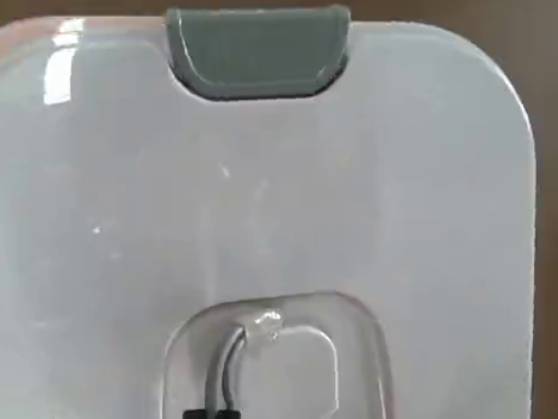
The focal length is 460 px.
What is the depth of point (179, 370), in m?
0.185
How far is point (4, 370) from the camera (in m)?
0.167
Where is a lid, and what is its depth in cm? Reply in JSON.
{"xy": [112, 217], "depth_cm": 17.0}
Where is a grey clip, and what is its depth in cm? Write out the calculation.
Pixel: (231, 54)
Edges: (171, 55), (344, 51)
Apparent span = √((344 − 171)² + (55 − 51)²) = 173 px
True span ≈ 6.4 cm
Depth = focal length × true span / apparent span = 460 × 6.4 / 173 = 17.0 cm
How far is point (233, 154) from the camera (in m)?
0.176
